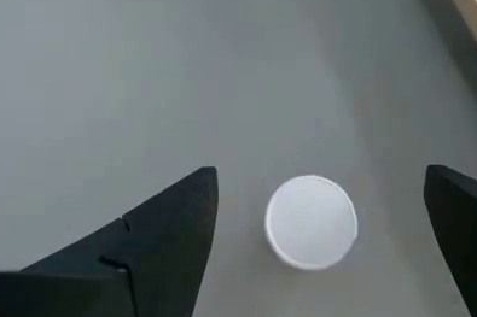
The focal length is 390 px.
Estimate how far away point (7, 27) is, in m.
0.198
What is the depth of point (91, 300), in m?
0.048
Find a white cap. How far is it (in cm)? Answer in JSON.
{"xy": [310, 223], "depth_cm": 11.0}
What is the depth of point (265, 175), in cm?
17.8
